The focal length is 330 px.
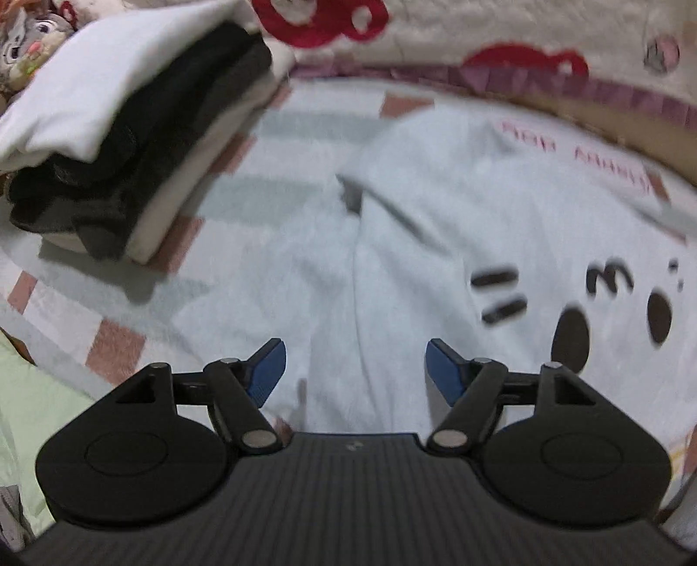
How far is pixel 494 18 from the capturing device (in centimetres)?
29.3

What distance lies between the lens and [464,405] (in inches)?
2.99

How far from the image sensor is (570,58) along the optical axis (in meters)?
0.294

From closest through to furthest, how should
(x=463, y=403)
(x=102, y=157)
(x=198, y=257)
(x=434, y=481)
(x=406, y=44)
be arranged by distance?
(x=434, y=481) < (x=463, y=403) < (x=102, y=157) < (x=198, y=257) < (x=406, y=44)

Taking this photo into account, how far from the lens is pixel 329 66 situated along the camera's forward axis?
0.423m

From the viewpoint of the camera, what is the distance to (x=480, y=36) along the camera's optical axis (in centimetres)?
32.1

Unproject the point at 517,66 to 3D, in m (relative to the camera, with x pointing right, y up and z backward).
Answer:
(0.220, 0.288, -0.338)

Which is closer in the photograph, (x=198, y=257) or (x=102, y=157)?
(x=102, y=157)

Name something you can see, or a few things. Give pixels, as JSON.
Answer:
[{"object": "white garment", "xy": [392, 244]}]

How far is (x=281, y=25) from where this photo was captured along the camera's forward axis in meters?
0.372

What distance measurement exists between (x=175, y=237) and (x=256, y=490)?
334 millimetres

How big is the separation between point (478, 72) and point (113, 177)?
45.1 centimetres

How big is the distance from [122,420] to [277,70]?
0.485 metres

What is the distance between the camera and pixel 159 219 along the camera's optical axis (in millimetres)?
272

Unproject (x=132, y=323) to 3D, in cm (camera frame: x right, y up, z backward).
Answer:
(-22.2, -4.5, -27.0)

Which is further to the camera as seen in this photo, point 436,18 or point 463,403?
point 436,18

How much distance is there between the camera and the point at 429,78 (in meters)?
0.400

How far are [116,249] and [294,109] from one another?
32.1 centimetres
